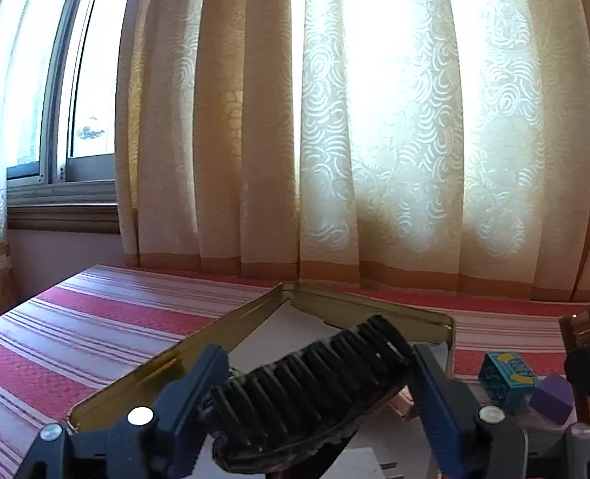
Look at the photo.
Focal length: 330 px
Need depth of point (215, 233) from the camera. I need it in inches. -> 20.0 in
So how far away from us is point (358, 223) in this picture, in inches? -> 19.9 in
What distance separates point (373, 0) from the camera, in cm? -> 41.0 cm
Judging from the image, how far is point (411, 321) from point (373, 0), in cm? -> 47.1 cm
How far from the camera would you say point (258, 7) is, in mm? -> 400 mm
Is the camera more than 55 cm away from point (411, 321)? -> no
